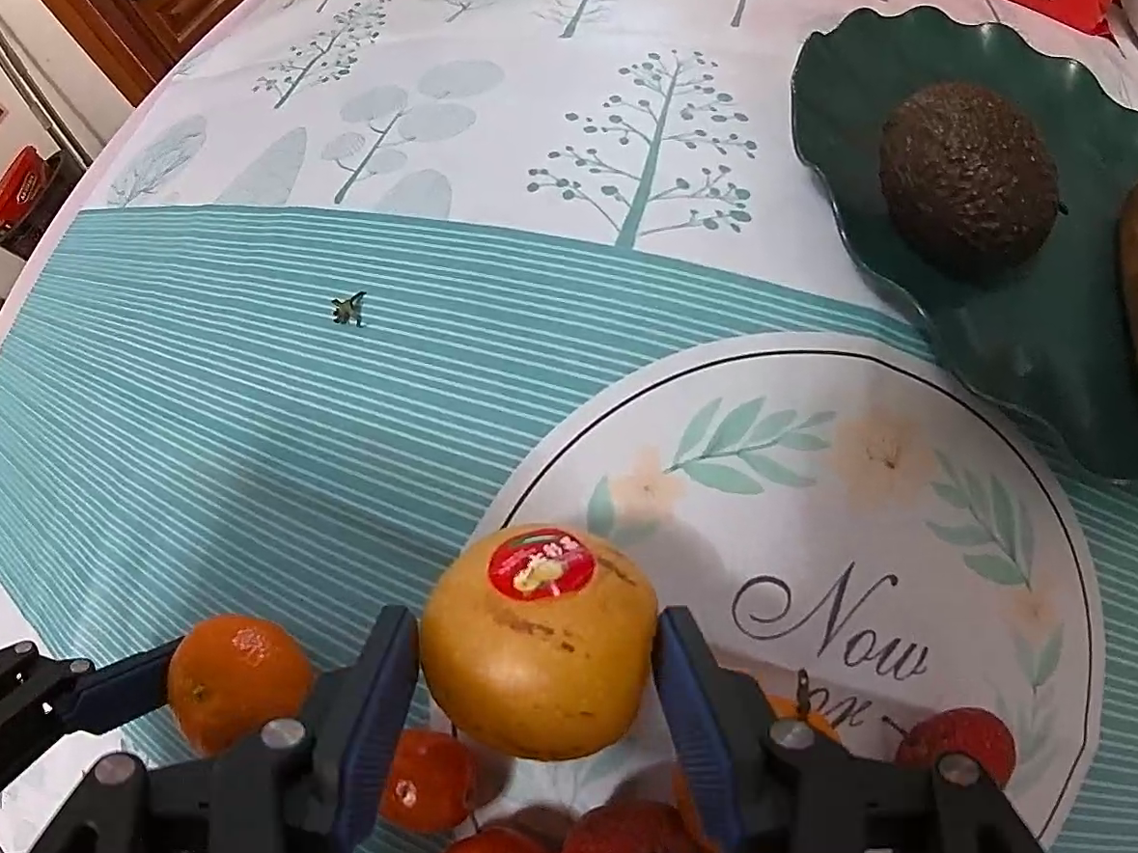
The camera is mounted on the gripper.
If the avocado were pushed a little toward the left edge of the frame, would it get farther from the centre?
No
If you push the dark green leaf-shaped dish at <841, 83> toward the centre of the photo, on which side of it are you, right or left?
Right
Gust hitting the avocado on its outward-facing side: would it move left or right in the photo?
Left
When the dark green leaf-shaped dish at <841, 83> is dragged toward the photo's centre, which side of it trails, right or left?
Right
